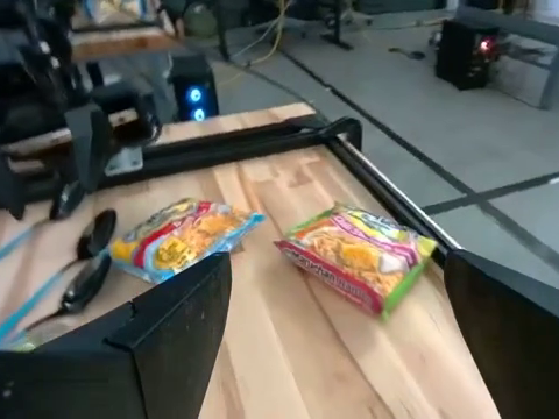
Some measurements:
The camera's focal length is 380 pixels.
Question: Give me the depth of the surface at (361, 393). Answer in m.
Answer: 0.289 m.

Question: Judging from the image, how far is the surface at (361, 393) from the surface at (97, 176) in m?
Answer: 0.284 m.

Question: how much deeper in the frame is the surface at (259, 103) than the surface at (97, 176)
Answer in m.
Answer: 2.751 m.

Question: Estimate the camera's range to the surface at (165, 243). Answer in m.
Answer: 0.383 m.

Question: How far from the surface at (32, 193) is the surface at (382, 19) in m?
Answer: 5.510 m.

Question: Guess how far the surface at (32, 193) is from the lens. Answer in m.
Answer: 0.528 m.

Question: Is the distance from the camera to the surface at (382, 19) smaller than the distance from the camera to the surface at (436, 133)? True or false?
Answer: False.

